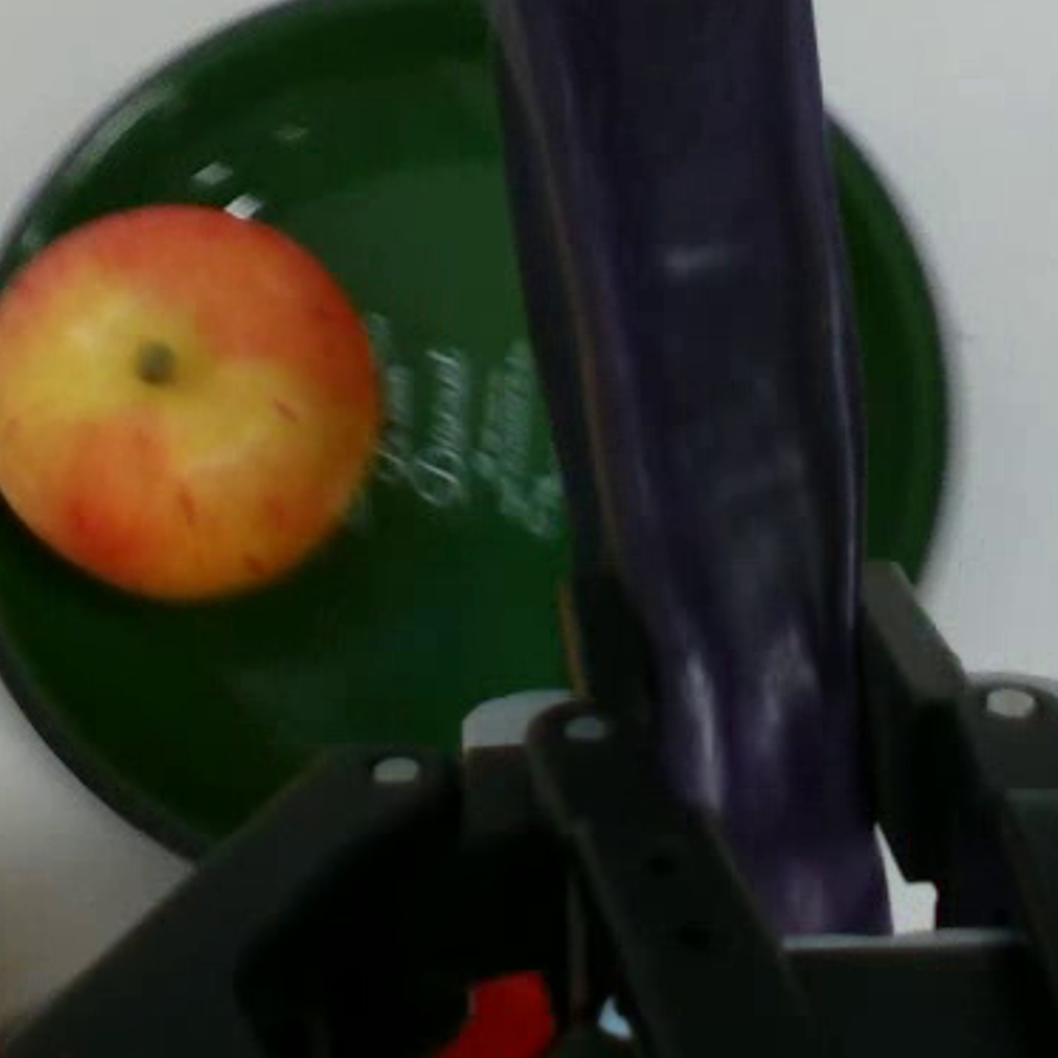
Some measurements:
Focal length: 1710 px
1. Turning the image 90 degrees clockwise, in which half would the apple land, bottom or top?
Top
2. Suppose a toy car drives from the apple straight to the photo's left side. Does it have to cross the middle of the photo?
No
3. Measured horizontally, which side edge of the photo is a longer distance from the green plate seen at column 336, row 114: left or right?
Right
